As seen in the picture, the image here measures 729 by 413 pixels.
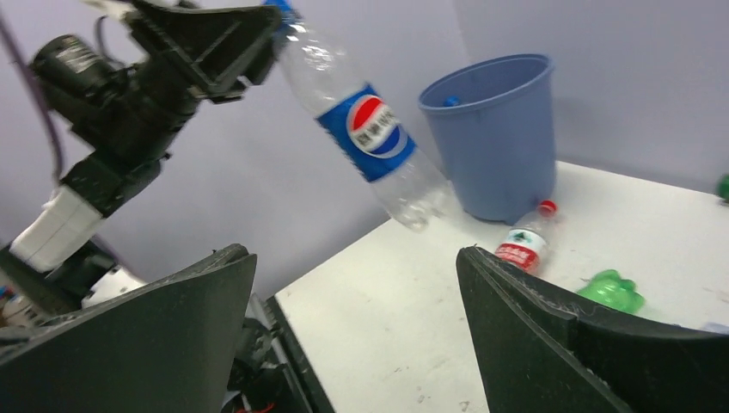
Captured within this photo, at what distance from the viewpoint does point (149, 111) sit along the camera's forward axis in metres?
0.304

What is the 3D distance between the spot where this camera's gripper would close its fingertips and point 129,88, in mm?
274

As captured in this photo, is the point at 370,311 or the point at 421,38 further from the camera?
the point at 421,38

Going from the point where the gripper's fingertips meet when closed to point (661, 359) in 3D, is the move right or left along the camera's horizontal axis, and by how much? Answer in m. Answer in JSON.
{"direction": "right", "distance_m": 0.044}

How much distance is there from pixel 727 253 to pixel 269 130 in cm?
78.1

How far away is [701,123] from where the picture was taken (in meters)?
0.585

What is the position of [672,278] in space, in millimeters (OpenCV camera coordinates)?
(438, 102, 519)

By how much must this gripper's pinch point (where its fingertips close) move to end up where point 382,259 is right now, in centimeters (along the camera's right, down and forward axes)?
(4.6, 9.6, 65.1)

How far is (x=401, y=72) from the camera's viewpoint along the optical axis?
0.869 m

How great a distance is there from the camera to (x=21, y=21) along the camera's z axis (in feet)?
1.848

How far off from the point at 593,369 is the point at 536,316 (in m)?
0.021

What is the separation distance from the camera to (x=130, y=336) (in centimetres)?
7.0

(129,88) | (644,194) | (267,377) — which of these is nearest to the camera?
(129,88)

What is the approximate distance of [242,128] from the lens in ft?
2.442

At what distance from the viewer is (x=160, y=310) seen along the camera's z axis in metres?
0.082

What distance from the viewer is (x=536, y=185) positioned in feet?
2.253

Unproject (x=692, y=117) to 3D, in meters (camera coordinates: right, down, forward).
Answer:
(0.530, -0.142, 0.590)

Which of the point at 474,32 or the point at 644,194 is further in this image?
the point at 474,32

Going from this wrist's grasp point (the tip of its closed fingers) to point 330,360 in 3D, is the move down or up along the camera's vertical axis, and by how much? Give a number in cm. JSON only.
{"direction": "down", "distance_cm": 24.2}

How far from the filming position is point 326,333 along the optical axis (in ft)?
2.234

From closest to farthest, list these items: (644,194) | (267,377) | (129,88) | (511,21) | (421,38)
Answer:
(129,88), (267,377), (644,194), (511,21), (421,38)

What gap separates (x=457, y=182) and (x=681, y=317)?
398 mm

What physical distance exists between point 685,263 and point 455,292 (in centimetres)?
33.3

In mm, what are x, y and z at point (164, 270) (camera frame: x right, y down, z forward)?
(-403, 132, 757)

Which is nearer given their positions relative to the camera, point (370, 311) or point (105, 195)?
point (105, 195)

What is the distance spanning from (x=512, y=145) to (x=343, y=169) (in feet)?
1.270

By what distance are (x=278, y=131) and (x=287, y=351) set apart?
434 mm
